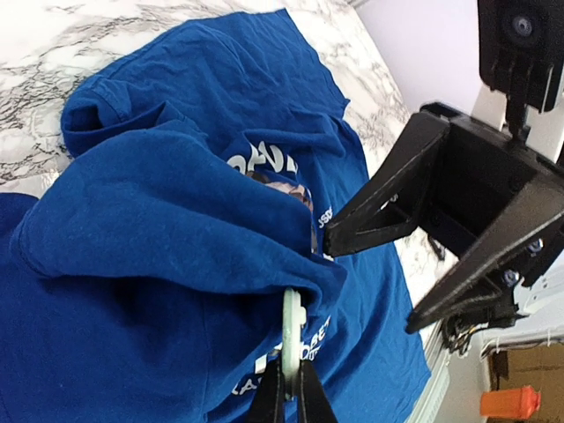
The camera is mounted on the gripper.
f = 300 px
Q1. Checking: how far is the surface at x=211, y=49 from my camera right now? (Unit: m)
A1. about 0.230 m

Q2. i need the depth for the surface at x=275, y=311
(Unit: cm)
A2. about 11.1 cm

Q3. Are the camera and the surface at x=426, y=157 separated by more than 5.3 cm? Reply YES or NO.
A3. YES

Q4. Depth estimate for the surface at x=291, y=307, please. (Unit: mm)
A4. about 93 mm

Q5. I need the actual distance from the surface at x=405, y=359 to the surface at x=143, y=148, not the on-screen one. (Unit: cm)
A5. about 37.6 cm

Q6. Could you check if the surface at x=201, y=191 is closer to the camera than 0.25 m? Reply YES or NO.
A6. YES

